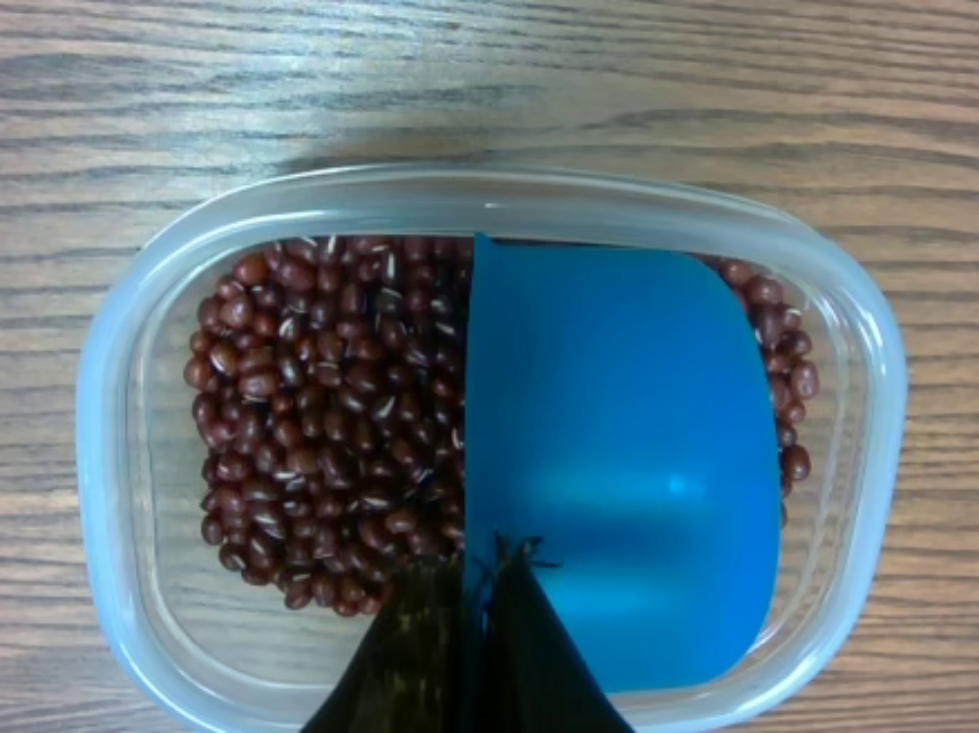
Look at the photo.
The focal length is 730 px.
<question>Taking the bowl near (226,622) as the fixed target, in which direction, right or left, must the blue scoop near (622,465) travel within the frame?
a. left
b. right</question>
<answer>a.</answer>
<question>To bring the bowl near (226,622) over to the blue scoop near (622,465), does the robot need to move it down or up in the image?
a. down
b. up</question>
<answer>b.</answer>
<question>To get the blue scoop near (622,465) over to the bowl near (226,622), would it have to move closer to the camera or farther from the camera?
a. closer
b. farther</question>
<answer>b.</answer>
